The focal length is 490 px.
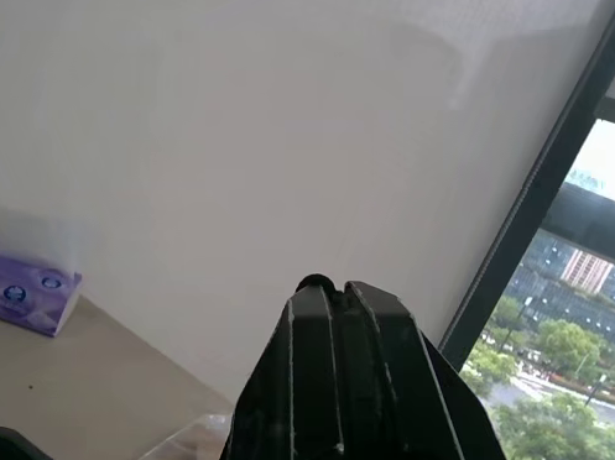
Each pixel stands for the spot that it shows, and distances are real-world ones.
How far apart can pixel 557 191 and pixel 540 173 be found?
3.9cm

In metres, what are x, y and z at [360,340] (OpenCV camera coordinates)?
(0.008, 0.016, 0.071)

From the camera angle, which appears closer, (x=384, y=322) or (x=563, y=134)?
(x=384, y=322)

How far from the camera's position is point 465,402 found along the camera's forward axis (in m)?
0.064

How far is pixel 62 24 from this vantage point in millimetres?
769

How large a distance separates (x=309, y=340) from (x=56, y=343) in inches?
24.39

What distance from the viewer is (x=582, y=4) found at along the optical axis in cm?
70.8

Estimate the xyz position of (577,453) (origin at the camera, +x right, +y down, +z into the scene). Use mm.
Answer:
(472, 392, 861)

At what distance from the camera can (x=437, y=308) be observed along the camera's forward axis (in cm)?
79.1

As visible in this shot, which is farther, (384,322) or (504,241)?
(504,241)

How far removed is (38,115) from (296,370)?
0.872 meters

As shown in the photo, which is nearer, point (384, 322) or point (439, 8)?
point (384, 322)

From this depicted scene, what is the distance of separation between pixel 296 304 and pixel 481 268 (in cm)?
75.7

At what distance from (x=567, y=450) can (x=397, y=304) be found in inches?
38.29

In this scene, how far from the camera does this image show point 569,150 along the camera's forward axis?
2.428ft

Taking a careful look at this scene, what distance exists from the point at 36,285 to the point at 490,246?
0.649 metres

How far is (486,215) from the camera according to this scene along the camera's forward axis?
76.1 cm

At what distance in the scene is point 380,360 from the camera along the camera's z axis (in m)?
0.066

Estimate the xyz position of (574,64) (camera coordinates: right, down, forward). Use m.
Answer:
(0.384, -0.238, 0.729)

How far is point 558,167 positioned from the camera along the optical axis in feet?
2.437

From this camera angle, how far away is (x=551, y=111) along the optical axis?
736mm
